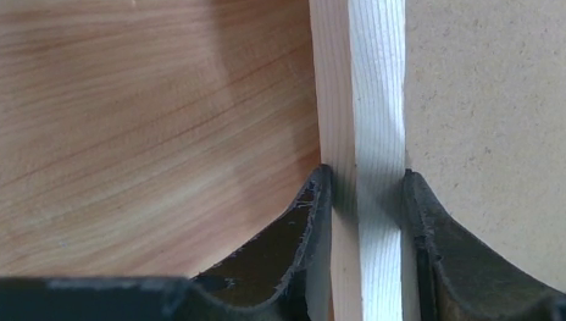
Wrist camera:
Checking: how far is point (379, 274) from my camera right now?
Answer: 161 mm.
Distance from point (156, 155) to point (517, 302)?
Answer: 120 mm.
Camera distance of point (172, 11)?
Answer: 148 mm.
